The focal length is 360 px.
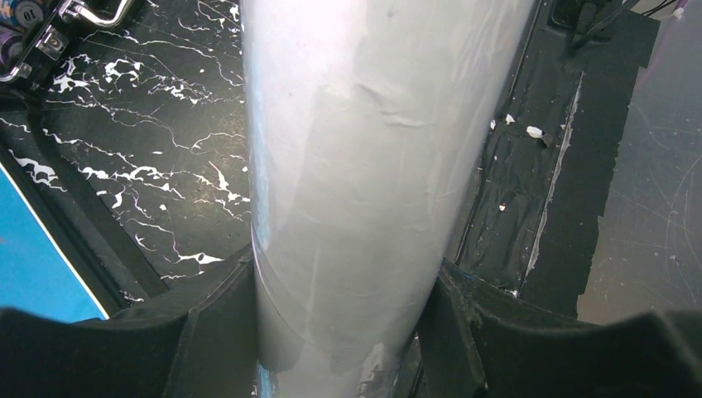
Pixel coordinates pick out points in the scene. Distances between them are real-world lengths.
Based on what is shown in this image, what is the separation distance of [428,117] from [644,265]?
15.55 inches

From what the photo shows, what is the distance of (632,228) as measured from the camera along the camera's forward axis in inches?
13.77

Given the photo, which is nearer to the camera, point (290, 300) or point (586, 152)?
point (290, 300)

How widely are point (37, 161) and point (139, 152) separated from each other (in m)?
0.108

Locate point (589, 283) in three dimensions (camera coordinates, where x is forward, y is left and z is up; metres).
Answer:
(0.339, -0.234, -0.076)

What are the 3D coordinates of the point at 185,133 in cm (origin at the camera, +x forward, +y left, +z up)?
(37.8, 16.7, 7.4)

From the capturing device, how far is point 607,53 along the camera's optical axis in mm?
391

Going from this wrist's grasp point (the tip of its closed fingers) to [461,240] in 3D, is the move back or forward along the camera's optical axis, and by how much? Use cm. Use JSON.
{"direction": "forward", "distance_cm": 20.6}

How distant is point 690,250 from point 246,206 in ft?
1.434

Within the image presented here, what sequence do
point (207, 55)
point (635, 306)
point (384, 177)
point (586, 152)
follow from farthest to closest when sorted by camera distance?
point (207, 55)
point (586, 152)
point (635, 306)
point (384, 177)

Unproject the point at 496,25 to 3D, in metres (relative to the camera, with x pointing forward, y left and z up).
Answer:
(0.064, -0.027, 0.032)

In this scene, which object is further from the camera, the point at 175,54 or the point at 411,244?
the point at 175,54

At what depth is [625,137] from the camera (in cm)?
37.0

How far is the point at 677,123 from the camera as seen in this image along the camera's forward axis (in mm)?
372

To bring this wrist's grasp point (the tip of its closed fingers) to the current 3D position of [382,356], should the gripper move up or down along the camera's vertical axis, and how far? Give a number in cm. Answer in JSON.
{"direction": "down", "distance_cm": 2.7}

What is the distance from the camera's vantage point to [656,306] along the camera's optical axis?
1.096ft

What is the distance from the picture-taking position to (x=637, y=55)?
0.390 meters

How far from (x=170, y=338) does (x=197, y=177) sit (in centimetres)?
33.3

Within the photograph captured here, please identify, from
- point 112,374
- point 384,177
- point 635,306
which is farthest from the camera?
point 635,306

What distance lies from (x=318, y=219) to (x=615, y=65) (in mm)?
460

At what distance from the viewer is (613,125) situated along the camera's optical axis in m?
0.373

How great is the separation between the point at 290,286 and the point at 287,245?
12mm

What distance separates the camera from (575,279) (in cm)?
34.0

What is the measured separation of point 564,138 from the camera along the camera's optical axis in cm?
37.1

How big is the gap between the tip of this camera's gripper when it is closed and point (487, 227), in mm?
252

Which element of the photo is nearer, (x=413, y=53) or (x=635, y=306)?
(x=413, y=53)

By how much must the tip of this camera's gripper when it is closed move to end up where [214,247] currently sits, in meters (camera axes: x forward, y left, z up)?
(0.202, 0.125, -0.026)
